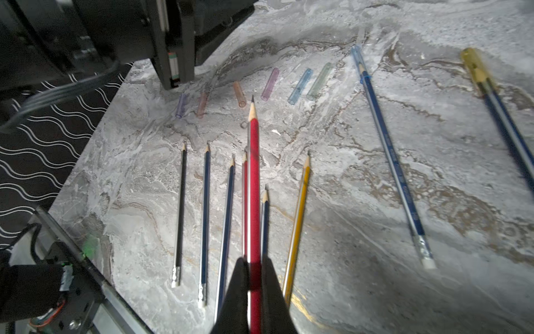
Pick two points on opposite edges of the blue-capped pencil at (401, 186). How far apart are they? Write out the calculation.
True size ≈ 21.6 cm
Edge pixels: (355, 46), (429, 269)
Size in the image = √((429 − 355)² + (269 − 46)²) = 235 px
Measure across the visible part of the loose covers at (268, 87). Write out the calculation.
True size ≈ 5.0 cm
Edge pixels: (263, 100), (277, 68)
Size in the image = √((277 − 263)² + (100 − 68)²) = 35 px
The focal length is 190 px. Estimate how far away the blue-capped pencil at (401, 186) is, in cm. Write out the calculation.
Distance from the camera = focal length × true size / size in the image = 190 × 21.6 / 235 = 17.5 cm
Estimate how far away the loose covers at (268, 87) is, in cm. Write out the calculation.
Distance from the camera = focal length × true size / size in the image = 190 × 5.0 / 35 = 27.1 cm
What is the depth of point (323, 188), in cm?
18.3
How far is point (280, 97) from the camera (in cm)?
25.2
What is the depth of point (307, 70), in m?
0.239
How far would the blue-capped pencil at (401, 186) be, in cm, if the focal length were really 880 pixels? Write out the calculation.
Distance from the camera = focal length × true size / size in the image = 880 × 21.6 / 235 = 80.9 cm
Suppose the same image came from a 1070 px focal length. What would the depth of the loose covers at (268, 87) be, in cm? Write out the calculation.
Distance from the camera = focal length × true size / size in the image = 1070 × 5.0 / 35 = 152.9 cm
